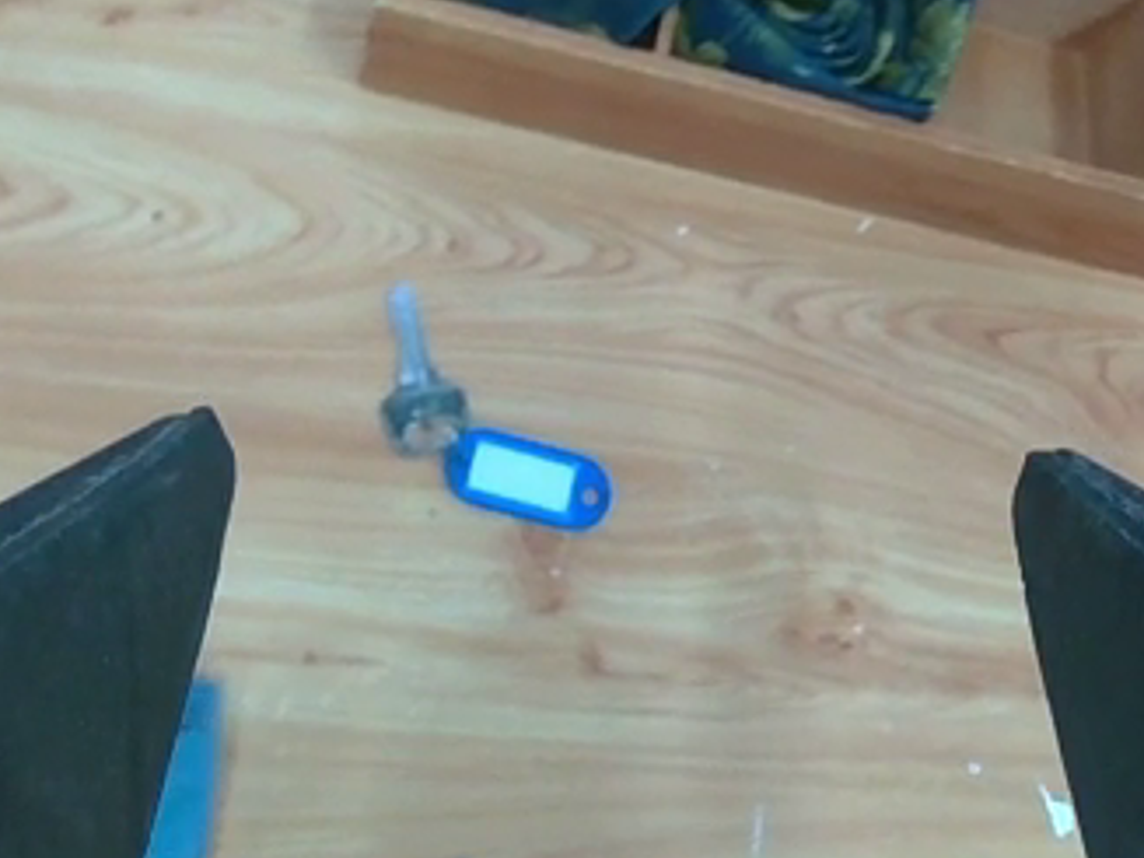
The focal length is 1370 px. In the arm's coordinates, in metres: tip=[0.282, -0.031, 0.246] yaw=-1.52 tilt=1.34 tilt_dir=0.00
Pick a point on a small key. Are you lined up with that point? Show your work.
Small key: pixel (425, 418)
Going straight down, the gripper lands at: (393, 762)
Gap right in the picture ≈ -0.001 m
Gap up in the picture ≈ 0.094 m
Picture right, in the arm's axes = (cos(yaw), sin(yaw)) = (cos(-1.52), sin(-1.52)) = (0.051, -0.999)
Picture up, in the arm's axes = (-sin(yaw), cos(yaw)) = (0.999, 0.051)
Move = gap right · picture right + gap up · picture up = -0.001 · (0.051, -0.999) + 0.094 · (0.999, 0.051) = (0.094, 0.006) m
New position = tip + move = (0.282, -0.031) + (0.094, 0.006) = (0.376, -0.025) m
Length of the move = √(0.094² + 0.006²) = 0.094 m
Lined up (within 0.02 m)? 0.094 ≥ 0.02, so no
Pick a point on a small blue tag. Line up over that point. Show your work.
Small blue tag: pixel (516, 478)
Going straight down, the gripper lands at: (393, 762)
Gap right in the picture ≈ 0.026 m
Gap up in the picture ≈ 0.079 m
Picture right, in the arm's axes = (cos(yaw), sin(yaw)) = (cos(-1.52), sin(-1.52)) = (0.051, -0.999)
Picture up, in the arm's axes = (-sin(yaw), cos(yaw)) = (0.999, 0.051)
Move = gap right · picture right + gap up · picture up = 0.026 · (0.051, -0.999) + 0.079 · (0.999, 0.051) = (0.080, -0.022) m
New position = tip + move = (0.282, -0.031) + (0.080, -0.022) = (0.362, -0.053) m
Length of the move = √(0.080² + (-0.022)²) = 0.083 m
Already lined up (within 0.02 m)? 0.083 ≥ 0.02, so no
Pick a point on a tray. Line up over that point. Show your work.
Tray: pixel (1138, 127)
Going straight down, the gripper lands at: (393, 762)
Gap right in the picture ≈ 0.229 m
Gap up in the picture ≈ 0.219 m
Picture right, in the arm's axes = (cos(yaw), sin(yaw)) = (cos(-1.52), sin(-1.52)) = (0.051, -0.999)
Picture up, in the arm's axes = (-sin(yaw), cos(yaw)) = (0.999, 0.051)
Move = gap right · picture right + gap up · picture up = 0.229 · (0.051, -0.999) + 0.219 · (0.999, 0.051) = (0.230, -0.218) m
New position = tip + move = (0.282, -0.031) + (0.230, -0.218) = (0.512, -0.249) m
Length of the move = √(0.230² + (-0.218)²) = 0.317 m
Already lined up (within 0.02 m)? 0.317 ≥ 0.02, so no
